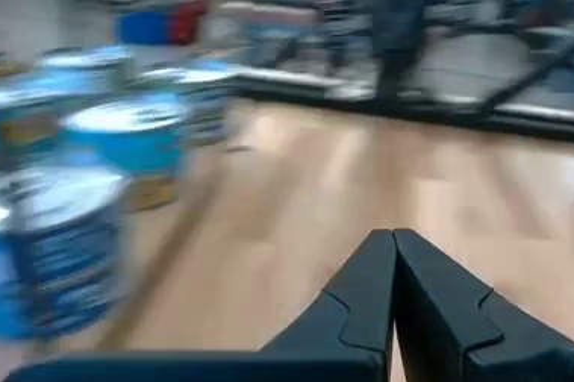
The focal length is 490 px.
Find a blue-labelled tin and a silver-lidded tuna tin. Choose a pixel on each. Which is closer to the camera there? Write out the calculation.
Blue-labelled tin: pixel (127, 134), depth ~ 33.1 cm
Silver-lidded tuna tin: pixel (67, 196), depth ~ 24.7 cm
Depths: 24.7 < 33.1
Answer: silver-lidded tuna tin
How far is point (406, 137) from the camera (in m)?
0.687
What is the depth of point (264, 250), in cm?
40.9
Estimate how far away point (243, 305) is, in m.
0.347
